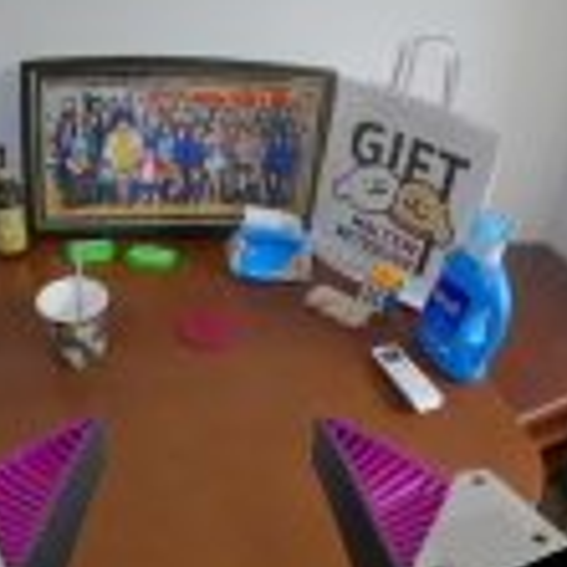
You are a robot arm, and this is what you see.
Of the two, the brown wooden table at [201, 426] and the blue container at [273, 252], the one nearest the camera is the brown wooden table.
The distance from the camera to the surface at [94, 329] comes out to 0.534 meters.
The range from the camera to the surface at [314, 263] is 0.876 meters.
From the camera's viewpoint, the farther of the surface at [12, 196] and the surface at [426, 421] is the surface at [12, 196].
